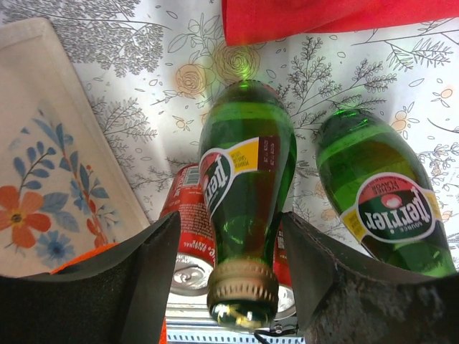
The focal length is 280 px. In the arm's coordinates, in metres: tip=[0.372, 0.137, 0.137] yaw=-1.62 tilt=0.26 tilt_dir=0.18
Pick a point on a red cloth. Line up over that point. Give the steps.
Red cloth: pixel (252, 21)
Spot straight below the gripper: (230, 210)
Gap right in the image ≈ 0.008 m
Gap up in the image ≈ 0.075 m
Image right, in the arm's axes = (cos(yaw), sin(yaw)) = (cos(-1.62), sin(-1.62)) = (-0.049, -0.999)
Image up, in the arm's axes = (-sin(yaw), cos(yaw)) = (0.999, -0.049)
Move = gap right × image right + gap up × image up = 0.008 × (-0.049, -0.999) + 0.075 × (0.999, -0.049) = (0.075, -0.012) m
Target = tip + move = (0.372, 0.137) + (0.075, -0.012) = (0.447, 0.125) m
Distance to move = √(0.075² + (-0.012)²) = 0.076 m
Lined up to begin with (within 0.02 m)? 0.076 ≥ 0.02, so no
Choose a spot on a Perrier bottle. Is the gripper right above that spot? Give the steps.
Perrier bottle: pixel (247, 143)
Spot straight below the gripper: (230, 210)
Gap right in the image ≈ 0.008 m
Gap up in the image ≈ 0.026 m
Image right, in the arm's axes = (cos(yaw), sin(yaw)) = (cos(-1.62), sin(-1.62)) = (-0.049, -0.999)
Image up, in the arm's axes = (-sin(yaw), cos(yaw)) = (0.999, -0.049)
Move = gap right × image right + gap up × image up = 0.008 × (-0.049, -0.999) + 0.026 × (0.999, -0.049) = (0.026, -0.009) m
Target = tip + move = (0.372, 0.137) + (0.026, -0.009) = (0.398, 0.128) m
Distance to move = √(0.026² + (-0.009)²) = 0.028 m
Lined up (within 0.02 m)? 0.028 ≥ 0.02, so no
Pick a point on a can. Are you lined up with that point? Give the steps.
Can: pixel (195, 261)
Spot straight below the gripper: (230, 210)
Gap right in the image ≈ -0.028 m
Gap up in the image ≈ -0.067 m
Image right, in the arm's axes = (cos(yaw), sin(yaw)) = (cos(-1.62), sin(-1.62)) = (-0.049, -0.999)
Image up, in the arm's axes = (-sin(yaw), cos(yaw)) = (0.999, -0.049)
Move = gap right × image right + gap up × image up = -0.028 × (-0.049, -0.999) + (-0.067) × (0.999, -0.049) = (-0.066, 0.031) m
Target = tip + move = (0.372, 0.137) + (-0.066, 0.031) = (0.306, 0.168) m
Distance to move = √((-0.066)² + 0.031²) = 0.073 m
Lined up (within 0.02 m)? 0.073 ≥ 0.02, so no
